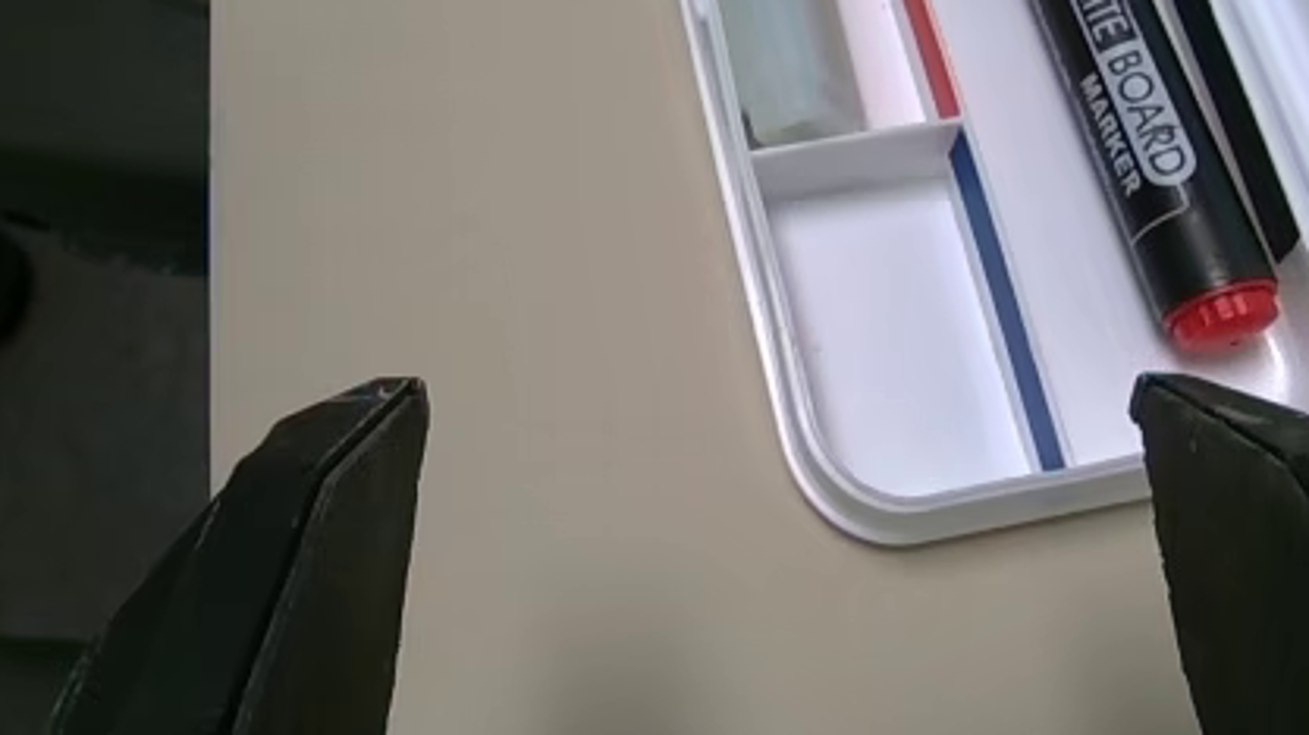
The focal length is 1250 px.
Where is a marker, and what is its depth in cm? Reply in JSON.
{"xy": [1194, 243], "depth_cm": 19.0}
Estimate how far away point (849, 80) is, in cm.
20.5
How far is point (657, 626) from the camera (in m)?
0.183
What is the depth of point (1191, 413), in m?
0.111
